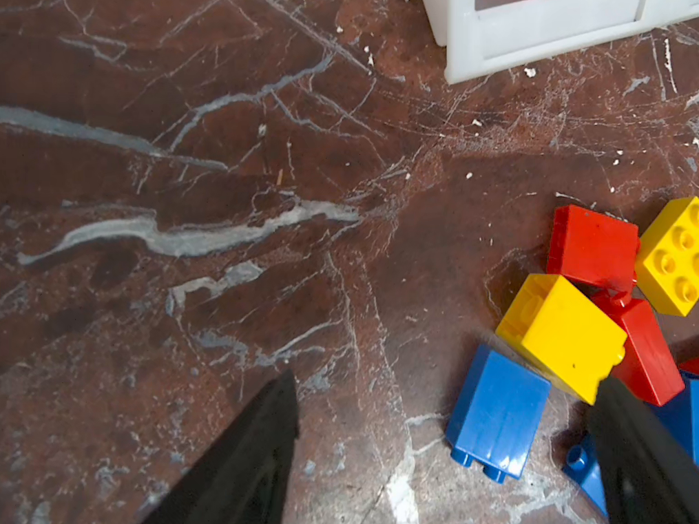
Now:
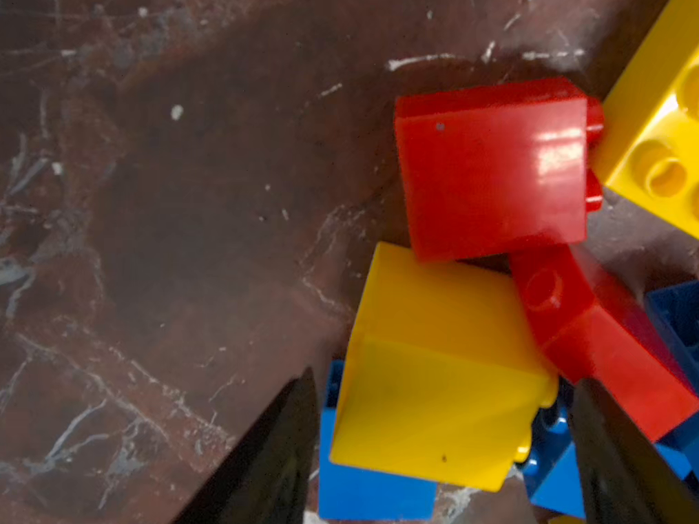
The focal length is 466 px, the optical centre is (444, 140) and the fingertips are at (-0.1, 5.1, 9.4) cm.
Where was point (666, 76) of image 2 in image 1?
[665, 229]
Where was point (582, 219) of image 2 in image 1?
[631, 281]
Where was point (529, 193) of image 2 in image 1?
[613, 259]
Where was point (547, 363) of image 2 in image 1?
[620, 331]
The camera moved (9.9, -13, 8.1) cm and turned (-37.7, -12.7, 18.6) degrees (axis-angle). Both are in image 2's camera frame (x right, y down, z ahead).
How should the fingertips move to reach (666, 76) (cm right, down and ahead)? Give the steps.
Same point in image 1: (665, 229)
Lens distortion: small
With the camera's turn undone = (665, 229) rotated by (37.7, 12.7, -18.6) degrees = (830, -237)
Disparity in y = -237 - 76 = -313 px
Pixels from centre = -237 - 140 = -377 px
Depth = (focal length * move down - pixels from centre * move ahead) / disparity = (466 * (-13) - (-377) * 8.1) / (-313) = (-6058 - (-3053.7)) / (-313) = -3004.3 / (-313) = 9.6 cm
Right of the camera = (x - centre x) * depth / focal length = (666 - 444) * 9.6 / 466 = 4.6 cm
Down from the camera = (y - centre y) * depth / focal length = (76 - 140) * 9.6 / 466 = -1.3 cm
From the fingertips = (right, down, depth) - fingertips = (4.6, -1.3, 9.6) - (-0.1, 5.1, 9.4) = (4.7, -6.4, 0.2) cm
Between the fingers? no
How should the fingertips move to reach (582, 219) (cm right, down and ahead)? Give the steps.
Same point in image 1: (631, 281)
Lens distortion: small
With the camera's turn undone = (631, 281) rotated by (37.7, 12.7, -18.6) degrees = (774, -141)
Disparity in y = -141 - 219 = -360 px
Pixels from centre = -141 - 140 = -281 px
Depth = (focal length * move down - pixels from centre * move ahead) / disparity = (466 * (-13) - (-281) * 8.1) / (-360) = (-6058 - (-2276.1)) / (-360) = -3781.9 / (-360) = 10.5 cm
Right of the camera = (x - centre x) * depth / focal length = (582 - 444) * 10.5 / 466 = 3.1 cm
Down from the camera = (y - centre y) * depth / focal length = (219 - 140) * 10.5 / 466 = 1.8 cm
From the fingertips = (right, down, depth) - fingertips = (3.1, 1.8, 10.5) - (-0.1, 5.1, 9.4) = (3.2, -3.3, 1.1) cm
Between the fingers? no
